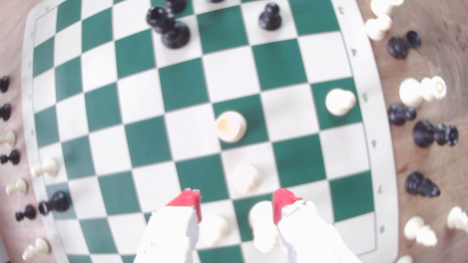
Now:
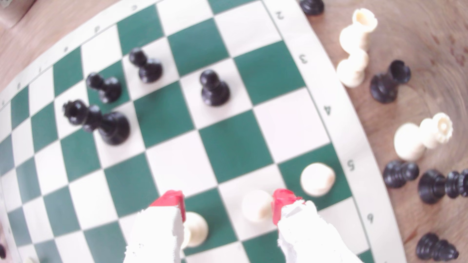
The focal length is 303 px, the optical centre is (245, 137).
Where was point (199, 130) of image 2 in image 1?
[252, 46]
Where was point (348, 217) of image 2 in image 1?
[357, 137]
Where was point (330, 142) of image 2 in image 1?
[352, 76]
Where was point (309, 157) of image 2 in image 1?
[335, 83]
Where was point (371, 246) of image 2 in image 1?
[371, 167]
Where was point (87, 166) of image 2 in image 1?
[141, 65]
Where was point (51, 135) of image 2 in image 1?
[105, 37]
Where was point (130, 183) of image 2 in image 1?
[183, 82]
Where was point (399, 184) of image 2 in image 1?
[399, 122]
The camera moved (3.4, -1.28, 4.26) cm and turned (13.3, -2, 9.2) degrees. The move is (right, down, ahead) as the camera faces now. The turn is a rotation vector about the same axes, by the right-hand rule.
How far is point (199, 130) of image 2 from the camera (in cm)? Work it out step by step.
In image 1: (252, 46)
Lens distortion: small
With the camera's turn undone = (252, 46) rotated by (-13.3, 2, -9.2) degrees = (254, 118)
Parallax in x = 254 - 199 = 55 px
Pixels from centre = 254 - 245 = 9 px
Depth = (focal length * move right - pixels from centre * move ahead) / parallax = (303 * 3.4 - 9 * 4.26) / 55 = (1030.2 - 38.34) / 55 = 991.86 / 55 = 18.0 cm
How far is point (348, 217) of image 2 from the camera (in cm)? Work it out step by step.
In image 1: (357, 137)
Lens distortion: too large to triangulate
Estimated depth ~ 16.7 cm
